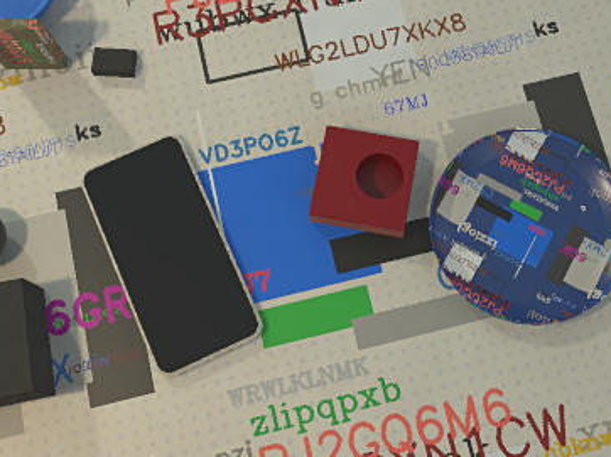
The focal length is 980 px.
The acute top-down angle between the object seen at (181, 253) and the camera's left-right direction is 66 degrees.
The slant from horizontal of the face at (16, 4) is 0 degrees.
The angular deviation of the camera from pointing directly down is 13 degrees.
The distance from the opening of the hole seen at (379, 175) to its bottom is 1.9 cm.
